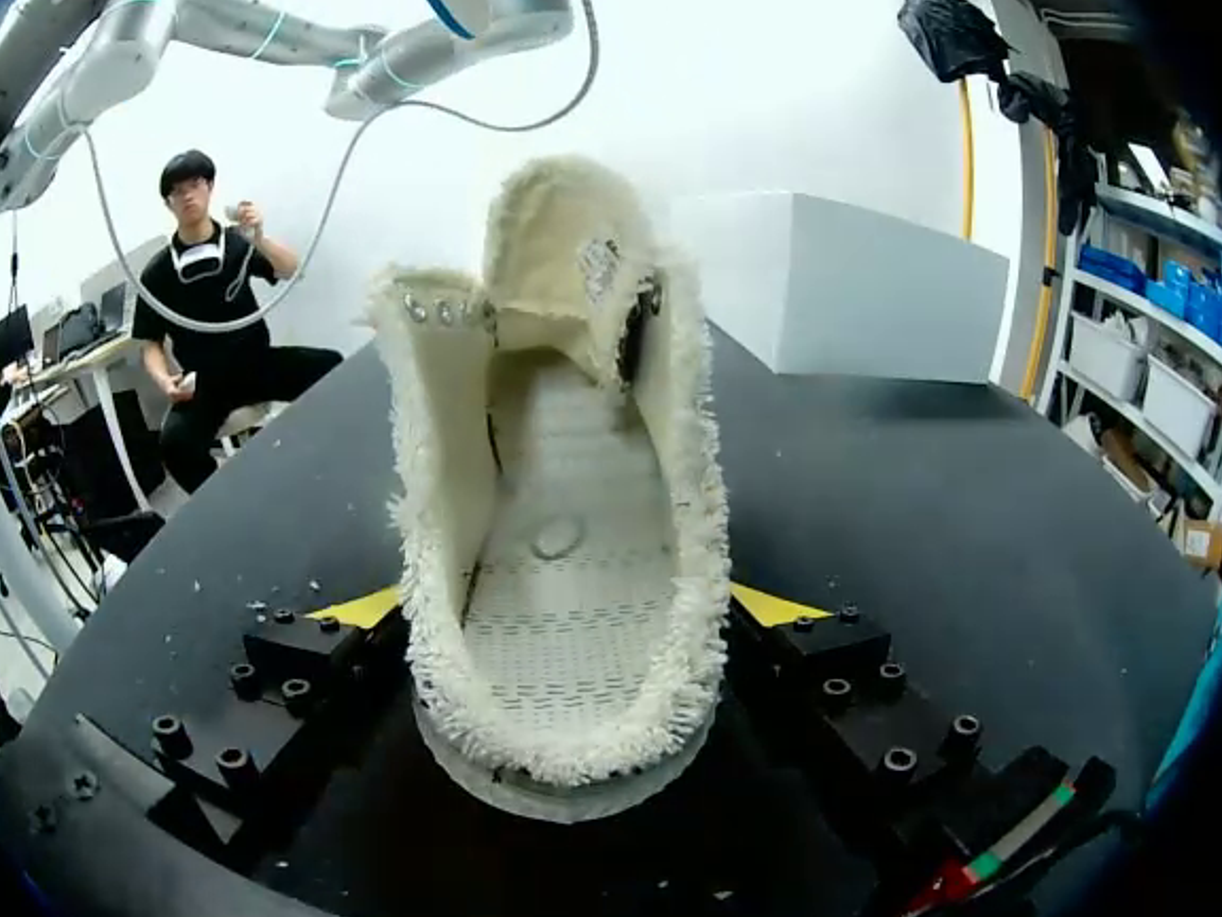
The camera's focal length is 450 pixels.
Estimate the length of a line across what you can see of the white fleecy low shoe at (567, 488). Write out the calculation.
Physical size ≈ 7.3 cm
Endpoints: (395, 508), (718, 472)
Apparent size = √((718 - 395)² + (508 - 472)²) = 325 px
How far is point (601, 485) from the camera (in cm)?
17.8
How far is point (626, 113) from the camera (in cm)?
123.3
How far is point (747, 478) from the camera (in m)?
0.198
